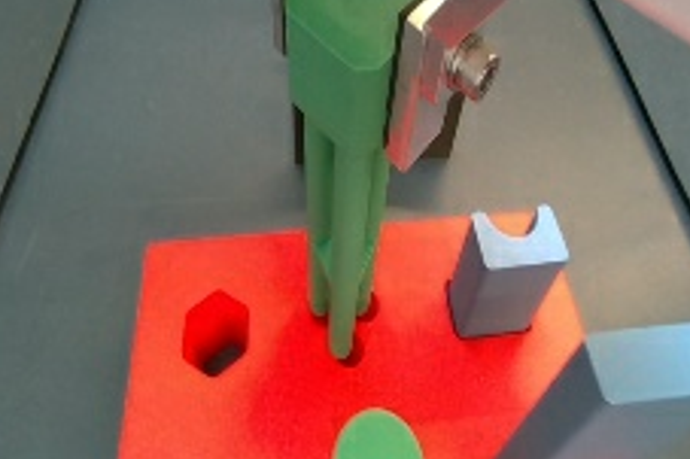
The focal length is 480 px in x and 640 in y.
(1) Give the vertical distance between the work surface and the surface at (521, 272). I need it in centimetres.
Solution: Its height is 9.4 cm.
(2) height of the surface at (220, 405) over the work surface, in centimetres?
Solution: It's 4.9 cm up.
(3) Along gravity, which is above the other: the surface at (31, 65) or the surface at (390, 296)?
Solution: The surface at (390, 296) is higher.
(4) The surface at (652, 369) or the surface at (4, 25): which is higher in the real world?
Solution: The surface at (652, 369) is higher.
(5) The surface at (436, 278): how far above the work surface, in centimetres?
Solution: Its height is 4.9 cm.
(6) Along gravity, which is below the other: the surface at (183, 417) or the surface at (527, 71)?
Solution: It's the surface at (527, 71).
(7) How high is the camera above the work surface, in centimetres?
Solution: It's 27.3 cm up.
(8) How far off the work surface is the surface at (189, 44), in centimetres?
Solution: It's 0.0 cm up.
